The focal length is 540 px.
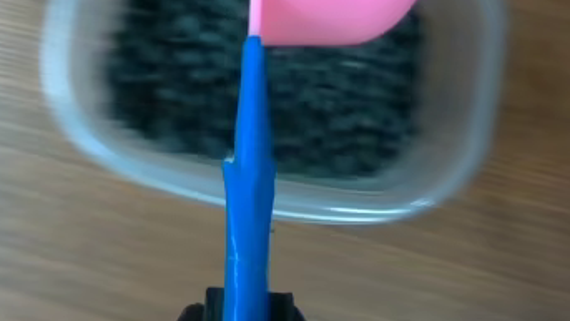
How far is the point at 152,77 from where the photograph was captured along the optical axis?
219mm

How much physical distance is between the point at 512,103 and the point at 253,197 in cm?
23.9

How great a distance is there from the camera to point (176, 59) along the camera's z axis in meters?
0.222

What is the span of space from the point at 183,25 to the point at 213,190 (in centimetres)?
7.6

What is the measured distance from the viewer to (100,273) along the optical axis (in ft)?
0.827

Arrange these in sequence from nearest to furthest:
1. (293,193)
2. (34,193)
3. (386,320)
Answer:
1. (293,193)
2. (34,193)
3. (386,320)

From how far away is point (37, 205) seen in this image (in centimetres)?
24.9

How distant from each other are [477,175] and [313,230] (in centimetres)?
8.7

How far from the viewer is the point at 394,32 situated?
234mm

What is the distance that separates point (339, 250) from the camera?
0.877 ft

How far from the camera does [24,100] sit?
248 millimetres

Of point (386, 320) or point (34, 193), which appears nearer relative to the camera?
point (34, 193)

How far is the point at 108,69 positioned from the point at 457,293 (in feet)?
0.644

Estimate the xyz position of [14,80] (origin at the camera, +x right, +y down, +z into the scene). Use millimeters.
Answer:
(-130, -38, 248)

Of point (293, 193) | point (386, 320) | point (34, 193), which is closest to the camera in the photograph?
point (293, 193)

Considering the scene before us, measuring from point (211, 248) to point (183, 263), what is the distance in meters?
0.015

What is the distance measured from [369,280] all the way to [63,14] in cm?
18.3

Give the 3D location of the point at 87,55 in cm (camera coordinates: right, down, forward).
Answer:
(-7.5, -4.0, 19.7)

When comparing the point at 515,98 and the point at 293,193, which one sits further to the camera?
the point at 515,98

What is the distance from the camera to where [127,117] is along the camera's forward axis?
21.1 cm

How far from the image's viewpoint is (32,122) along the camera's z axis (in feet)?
0.816

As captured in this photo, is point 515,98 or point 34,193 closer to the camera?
point 34,193

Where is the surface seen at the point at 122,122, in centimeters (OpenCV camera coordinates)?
(-6.4, -1.5, 20.8)
